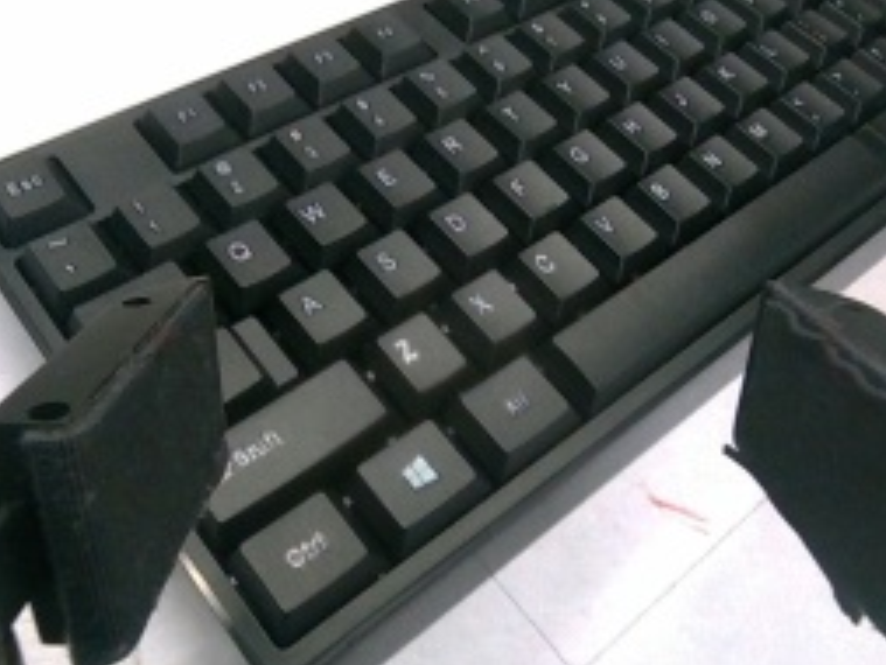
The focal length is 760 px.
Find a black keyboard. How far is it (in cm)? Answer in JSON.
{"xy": [488, 197], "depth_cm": 17.2}
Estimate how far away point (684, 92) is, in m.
0.193
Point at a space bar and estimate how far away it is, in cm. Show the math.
Location: (660, 313)
Edges: (698, 242), (740, 298)
Size in the image = √((740 − 698)² + (298 − 242)²) = 70 px
Actual size ≈ 1.6 cm
Depth = focal length × actual size / size in the image = 760 × 1.6 / 70 = 17.4 cm
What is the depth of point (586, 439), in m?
0.146
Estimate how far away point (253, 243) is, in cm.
15.4
